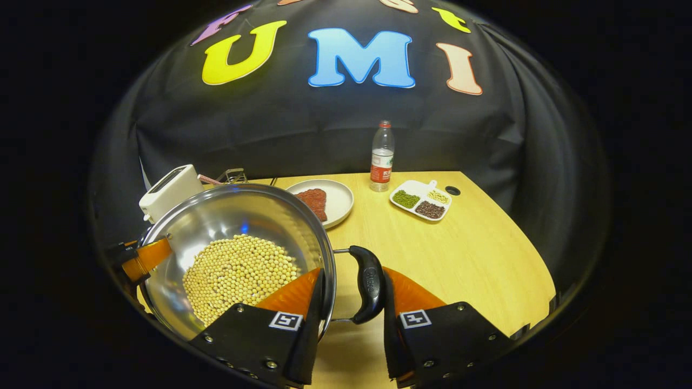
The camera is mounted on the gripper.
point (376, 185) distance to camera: 501 millimeters
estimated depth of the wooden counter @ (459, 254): 300 millimeters
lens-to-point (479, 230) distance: 345 millimeters
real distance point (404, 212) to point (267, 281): 364 millimeters
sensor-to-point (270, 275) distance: 175 millimeters
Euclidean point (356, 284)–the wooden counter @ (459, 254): 233 millimeters
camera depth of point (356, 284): 263 millimeters
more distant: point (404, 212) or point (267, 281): Point (404, 212)
